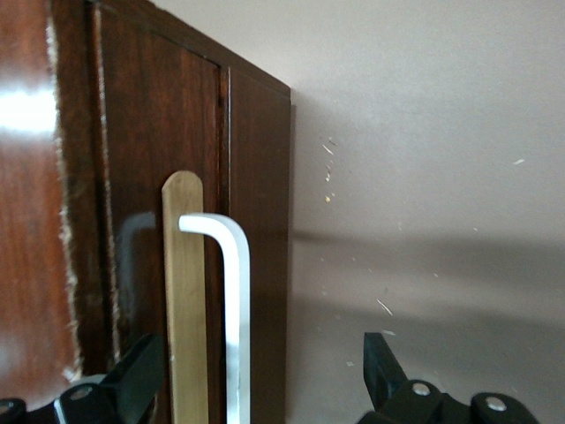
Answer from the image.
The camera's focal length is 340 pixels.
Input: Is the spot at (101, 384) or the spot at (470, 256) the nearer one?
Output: the spot at (101, 384)
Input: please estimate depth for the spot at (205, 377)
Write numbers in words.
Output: nineteen centimetres
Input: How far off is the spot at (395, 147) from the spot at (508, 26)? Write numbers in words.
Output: eleven centimetres
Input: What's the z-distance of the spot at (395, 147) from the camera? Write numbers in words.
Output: twenty-seven centimetres
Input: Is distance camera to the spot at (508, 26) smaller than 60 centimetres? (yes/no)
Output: yes
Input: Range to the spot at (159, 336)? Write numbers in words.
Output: fifteen centimetres
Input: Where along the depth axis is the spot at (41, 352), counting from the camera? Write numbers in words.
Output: thirteen centimetres
